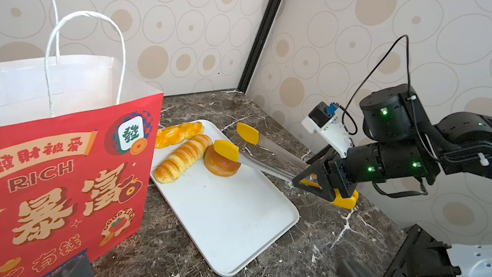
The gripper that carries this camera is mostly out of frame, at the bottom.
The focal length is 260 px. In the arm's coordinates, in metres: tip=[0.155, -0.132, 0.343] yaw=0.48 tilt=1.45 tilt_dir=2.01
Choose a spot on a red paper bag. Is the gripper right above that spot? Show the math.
Red paper bag: pixel (45, 139)
Going straight down, the gripper lands: below the image
Gap right in the image ≈ -0.133 m
Gap up in the image ≈ 0.131 m
Image right, in the arm's axes = (cos(yaw), sin(yaw)) = (cos(0.48), sin(0.48)) = (0.887, 0.462)
Image up, in the arm's axes = (-sin(yaw), cos(yaw)) = (-0.462, 0.887)
Move = gap right × image right + gap up × image up = -0.133 × (0.887, 0.462) + 0.131 × (-0.462, 0.887) = (-0.178, 0.055) m
New position = tip + move = (0.155, -0.132) + (-0.178, 0.055) = (-0.023, -0.077) m
Length of the move = √((-0.178)² + 0.055²) = 0.186 m
Lined up (within 0.02 m)? 0.186 ≥ 0.02, so no
